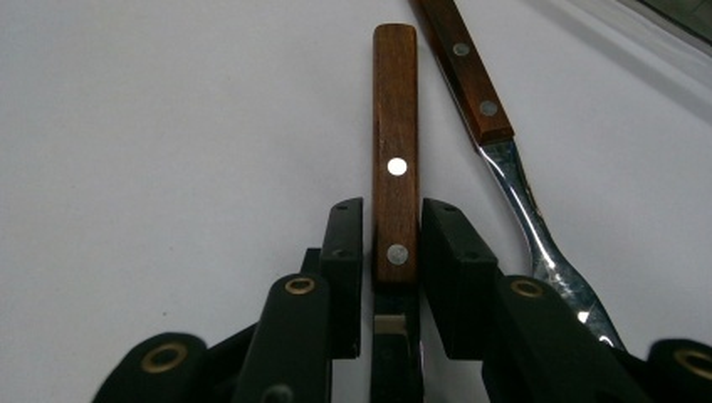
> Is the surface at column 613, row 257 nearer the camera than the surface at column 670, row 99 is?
yes
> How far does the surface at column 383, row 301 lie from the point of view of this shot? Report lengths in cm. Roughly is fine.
9
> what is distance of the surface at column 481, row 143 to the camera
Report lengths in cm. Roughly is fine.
12
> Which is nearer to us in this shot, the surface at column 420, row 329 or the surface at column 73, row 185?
surface at column 420, row 329
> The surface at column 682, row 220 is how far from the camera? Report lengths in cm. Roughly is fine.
12
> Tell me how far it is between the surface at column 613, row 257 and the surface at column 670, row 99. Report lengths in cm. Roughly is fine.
7
